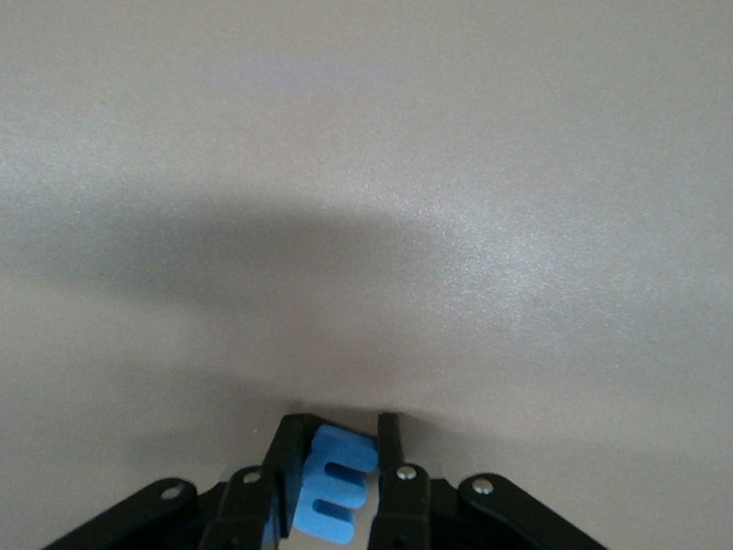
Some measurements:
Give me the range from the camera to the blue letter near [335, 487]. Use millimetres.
around 143 mm
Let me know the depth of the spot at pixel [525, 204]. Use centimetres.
around 15.2 cm
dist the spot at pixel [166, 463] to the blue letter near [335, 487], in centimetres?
around 6.3 cm
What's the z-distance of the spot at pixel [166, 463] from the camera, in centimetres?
around 15.7 cm
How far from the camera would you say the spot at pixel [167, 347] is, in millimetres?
around 155 mm
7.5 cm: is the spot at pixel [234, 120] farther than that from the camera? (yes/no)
yes
